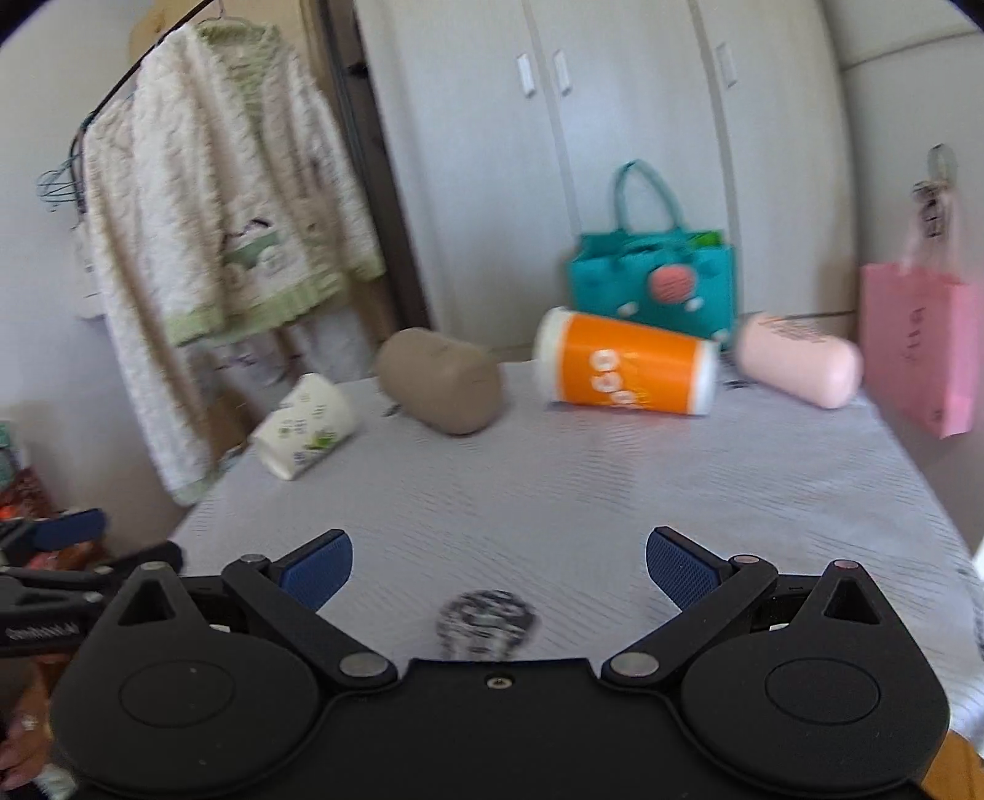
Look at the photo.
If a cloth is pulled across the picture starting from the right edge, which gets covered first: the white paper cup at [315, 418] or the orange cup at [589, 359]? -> the orange cup
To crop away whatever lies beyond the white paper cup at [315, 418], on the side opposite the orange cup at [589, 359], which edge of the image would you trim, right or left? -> left
